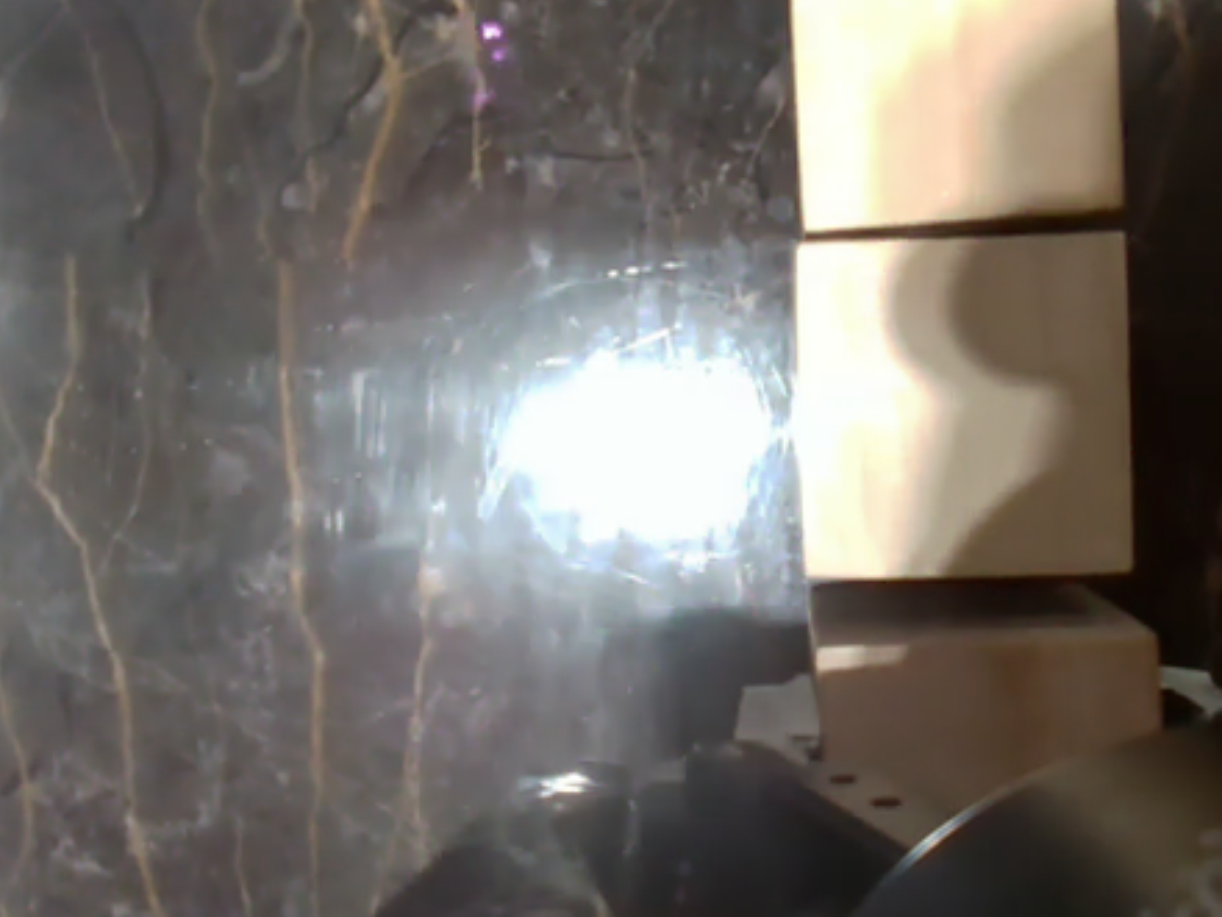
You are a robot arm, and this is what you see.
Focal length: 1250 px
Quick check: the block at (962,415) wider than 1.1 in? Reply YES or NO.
YES
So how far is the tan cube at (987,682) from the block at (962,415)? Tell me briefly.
1.5 in
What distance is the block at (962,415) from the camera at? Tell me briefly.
Estimated at 7.3 in.
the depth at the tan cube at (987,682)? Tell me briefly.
Looks like 6.9 in.
